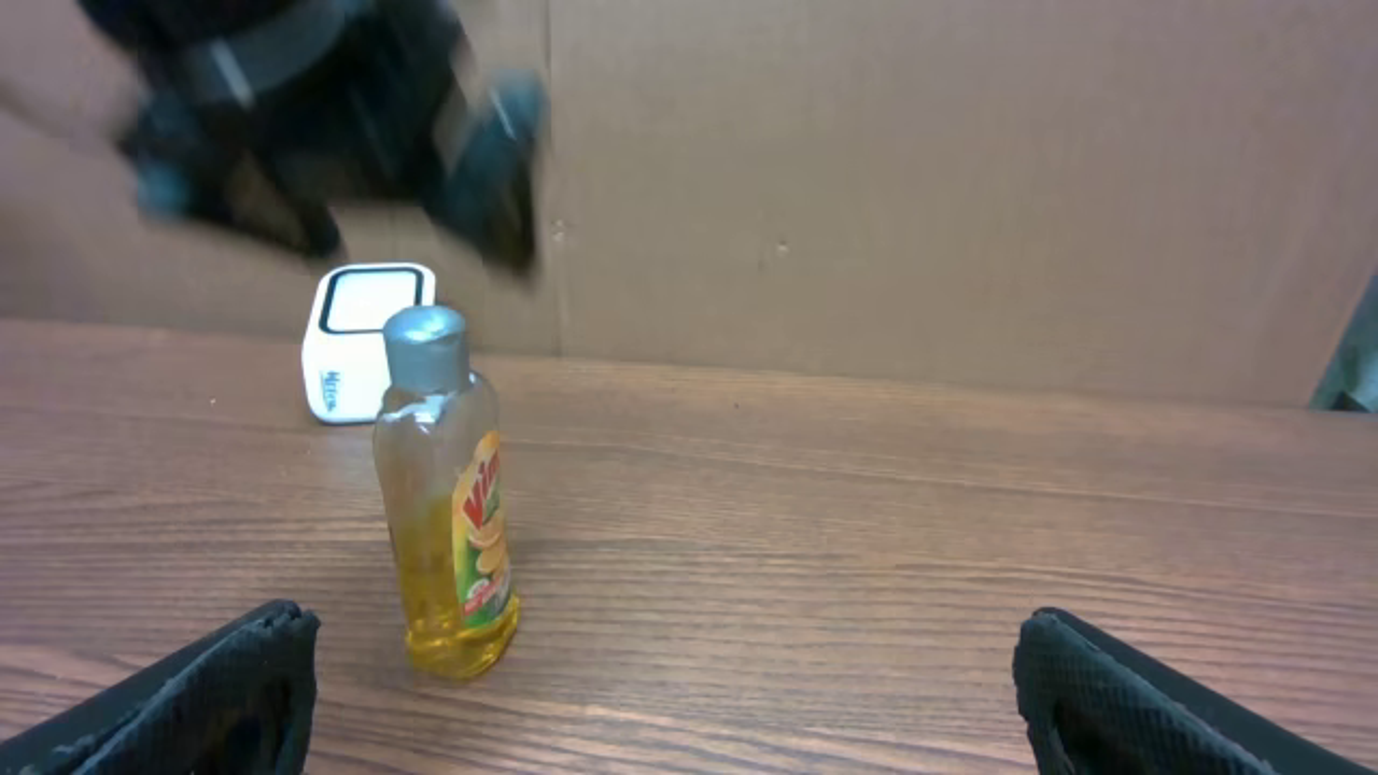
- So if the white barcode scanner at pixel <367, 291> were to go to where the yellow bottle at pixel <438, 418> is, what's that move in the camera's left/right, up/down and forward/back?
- 0.153 m right, 0.086 m down, 0.276 m back.
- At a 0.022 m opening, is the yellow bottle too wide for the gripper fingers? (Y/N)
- Y.
